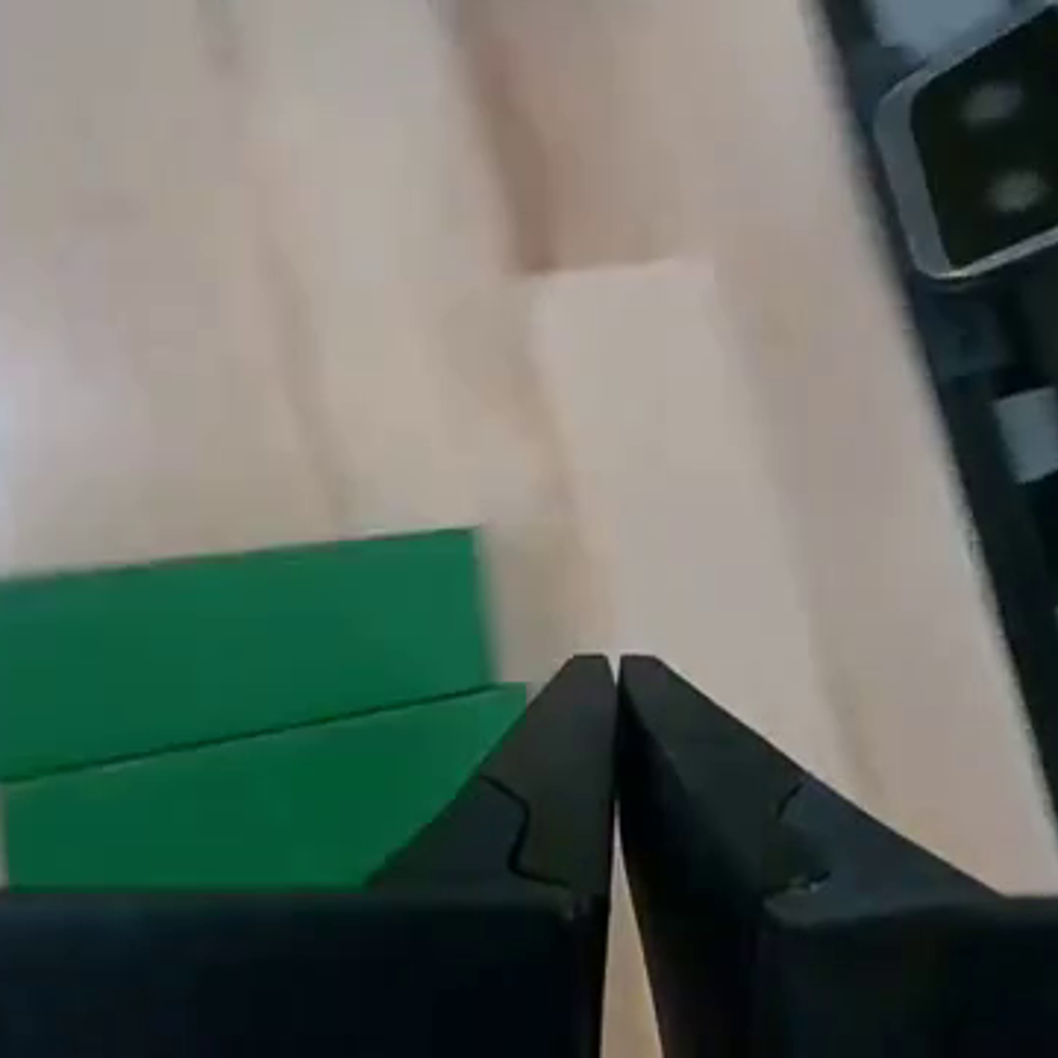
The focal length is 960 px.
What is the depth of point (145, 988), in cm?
3.5
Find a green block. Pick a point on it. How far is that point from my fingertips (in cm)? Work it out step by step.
Where the fingertips would meet: at (620, 703), depth ≈ 11.0 cm
Green block: at (98, 665), depth ≈ 12.9 cm
Ahead = object depth - fingertip depth = 12.9 - 11.0 = 1.9 cm
Right of the fingertips ≈ -6.9 cm
Down from the fingertips ≈ -0.2 cm
Straight-line distance = sqrt(ahead^2 + right^2 + down^2) = sqrt(1.9^2 + (-6.9)^2 + (-0.2)^2) = 7.2 cm
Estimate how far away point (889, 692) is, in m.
0.200
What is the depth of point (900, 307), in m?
0.219
